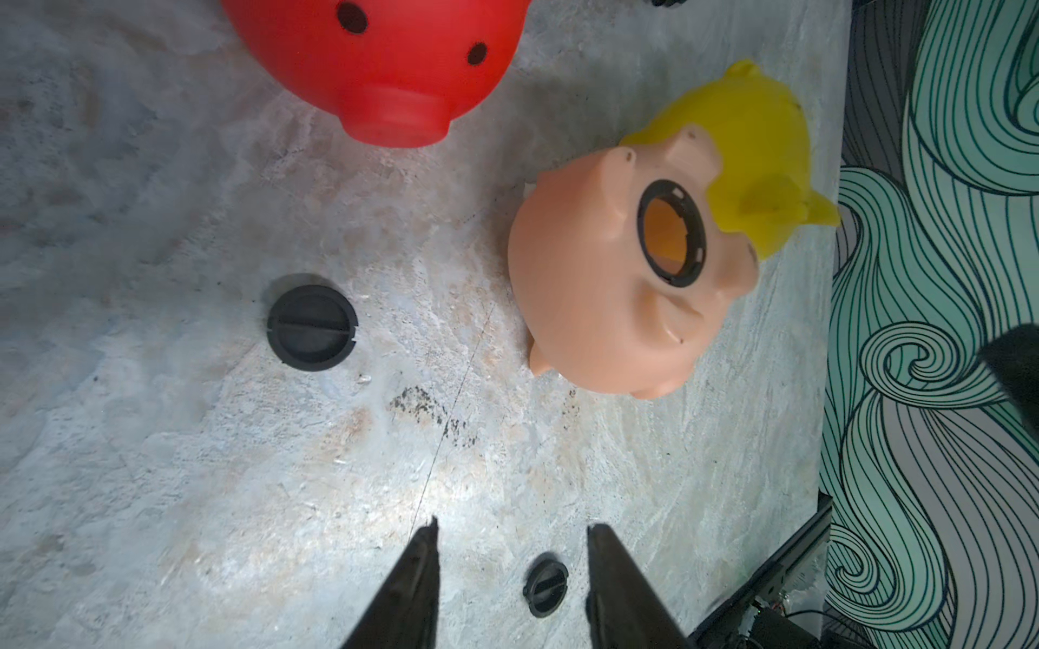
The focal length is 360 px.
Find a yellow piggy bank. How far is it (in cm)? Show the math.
Location: (763, 199)
Edges: (688, 92), (791, 233)
Size in the image = sqrt((791 - 688)**2 + (233 - 92)**2) = 175 px
Physical size ~ 10.1 cm
Distance from the camera = focal length * physical size / size in the image = 360 * 10.1 / 175 = 20.8 cm
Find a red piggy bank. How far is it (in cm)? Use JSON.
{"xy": [395, 64], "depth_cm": 10.7}
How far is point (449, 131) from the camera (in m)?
0.20
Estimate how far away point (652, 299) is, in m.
0.15
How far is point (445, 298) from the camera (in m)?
0.20
